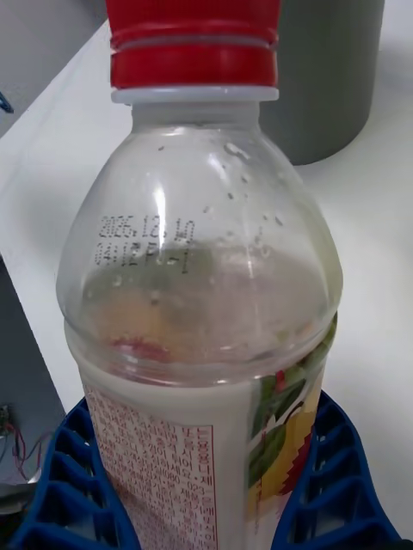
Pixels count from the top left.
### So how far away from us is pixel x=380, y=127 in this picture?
39.5 cm

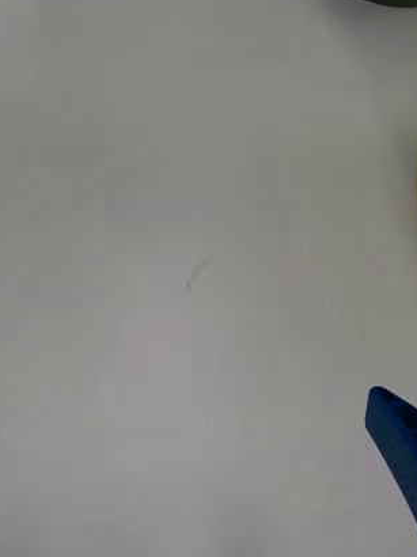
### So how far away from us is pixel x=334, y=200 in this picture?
41.9 cm

